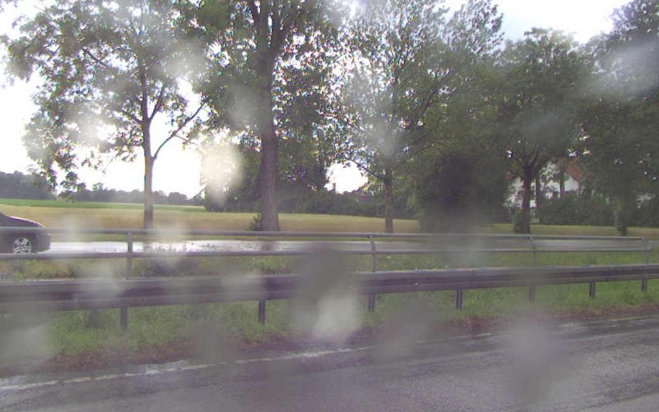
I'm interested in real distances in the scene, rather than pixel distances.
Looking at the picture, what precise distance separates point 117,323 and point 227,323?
1.35m

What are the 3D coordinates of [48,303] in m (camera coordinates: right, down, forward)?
(-3.02, 1.01, 6.32)

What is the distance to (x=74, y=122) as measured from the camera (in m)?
21.9

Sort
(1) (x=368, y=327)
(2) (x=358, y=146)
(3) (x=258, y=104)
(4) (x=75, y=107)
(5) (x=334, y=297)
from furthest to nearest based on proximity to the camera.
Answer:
1. (2) (x=358, y=146)
2. (3) (x=258, y=104)
3. (4) (x=75, y=107)
4. (5) (x=334, y=297)
5. (1) (x=368, y=327)

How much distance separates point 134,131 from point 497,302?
17378mm

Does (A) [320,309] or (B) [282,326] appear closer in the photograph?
(B) [282,326]

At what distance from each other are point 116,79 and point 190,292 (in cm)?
1488

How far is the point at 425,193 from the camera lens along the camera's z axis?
39737 millimetres

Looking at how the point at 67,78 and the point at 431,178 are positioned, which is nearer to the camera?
the point at 67,78

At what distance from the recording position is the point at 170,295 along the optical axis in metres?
7.24

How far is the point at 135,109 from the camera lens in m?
26.1

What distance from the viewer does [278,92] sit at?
94.5 feet

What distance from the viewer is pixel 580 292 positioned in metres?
13.0

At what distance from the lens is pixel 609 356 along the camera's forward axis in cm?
752

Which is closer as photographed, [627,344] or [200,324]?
[200,324]

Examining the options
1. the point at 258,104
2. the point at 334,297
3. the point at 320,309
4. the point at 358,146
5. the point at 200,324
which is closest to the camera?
the point at 200,324

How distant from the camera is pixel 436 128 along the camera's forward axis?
37081 millimetres

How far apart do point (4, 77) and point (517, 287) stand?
19209 millimetres

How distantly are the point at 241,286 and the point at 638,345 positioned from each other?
4884mm

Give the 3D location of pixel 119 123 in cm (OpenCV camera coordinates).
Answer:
(-820, -310, 2342)

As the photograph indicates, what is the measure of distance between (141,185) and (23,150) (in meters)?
5.05

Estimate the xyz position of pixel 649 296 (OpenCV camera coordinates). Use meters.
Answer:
(6.15, 1.72, 13.27)

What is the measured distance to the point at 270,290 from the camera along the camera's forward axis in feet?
26.8
